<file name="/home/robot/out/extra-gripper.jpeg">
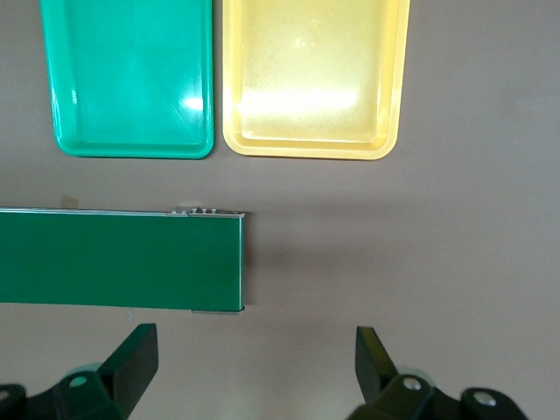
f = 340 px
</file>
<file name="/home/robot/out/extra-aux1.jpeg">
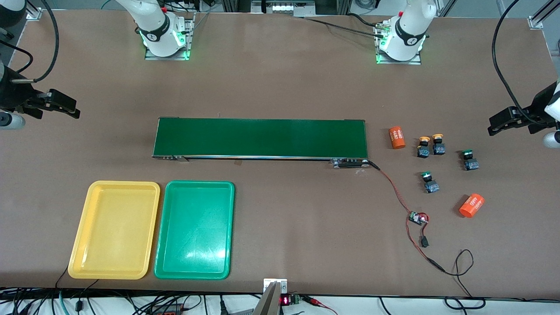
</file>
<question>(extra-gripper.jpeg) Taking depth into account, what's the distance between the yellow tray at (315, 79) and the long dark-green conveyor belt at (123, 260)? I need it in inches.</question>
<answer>16</answer>
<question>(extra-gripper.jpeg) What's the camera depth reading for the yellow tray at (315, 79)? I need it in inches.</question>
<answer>21</answer>
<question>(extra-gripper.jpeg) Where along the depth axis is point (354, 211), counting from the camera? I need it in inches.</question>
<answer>22</answer>
